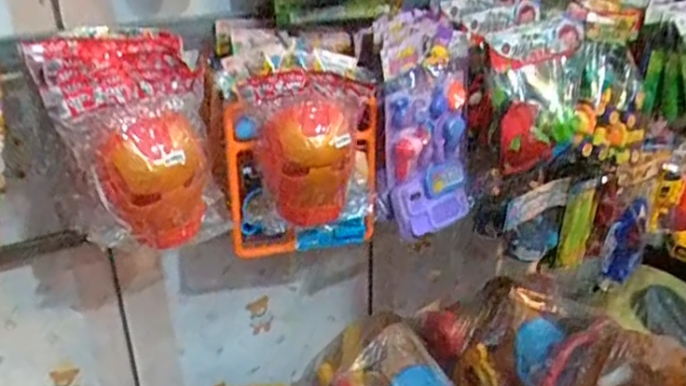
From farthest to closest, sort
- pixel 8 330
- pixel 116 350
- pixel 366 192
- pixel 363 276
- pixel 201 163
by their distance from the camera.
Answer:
pixel 363 276, pixel 116 350, pixel 8 330, pixel 366 192, pixel 201 163

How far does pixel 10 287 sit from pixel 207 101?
1.788 feet

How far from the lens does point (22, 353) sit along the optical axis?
131.1 centimetres

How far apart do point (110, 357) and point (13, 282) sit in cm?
28.6

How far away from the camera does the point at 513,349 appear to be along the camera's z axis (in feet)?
5.381

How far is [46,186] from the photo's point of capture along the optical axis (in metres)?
1.159

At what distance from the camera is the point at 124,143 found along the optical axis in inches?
34.37

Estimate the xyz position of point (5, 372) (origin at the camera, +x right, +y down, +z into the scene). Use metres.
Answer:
(-0.704, 0.374, 1.305)

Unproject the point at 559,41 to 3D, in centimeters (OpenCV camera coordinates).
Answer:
(38.3, -26.7, 110.5)

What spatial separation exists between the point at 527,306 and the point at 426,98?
804 millimetres

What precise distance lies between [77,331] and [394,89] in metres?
0.857

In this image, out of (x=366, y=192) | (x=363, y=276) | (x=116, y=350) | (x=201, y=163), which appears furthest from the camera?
(x=363, y=276)

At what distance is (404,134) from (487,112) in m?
0.177

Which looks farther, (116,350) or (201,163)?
(116,350)

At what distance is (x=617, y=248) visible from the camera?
1511 millimetres

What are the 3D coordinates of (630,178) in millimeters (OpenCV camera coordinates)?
(642, -32, 1397)

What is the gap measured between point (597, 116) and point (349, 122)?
0.541m

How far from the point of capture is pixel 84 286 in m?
1.312

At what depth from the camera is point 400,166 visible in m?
1.150

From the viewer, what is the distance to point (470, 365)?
1.684m

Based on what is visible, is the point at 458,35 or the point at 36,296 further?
the point at 36,296

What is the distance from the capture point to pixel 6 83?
1.063 m
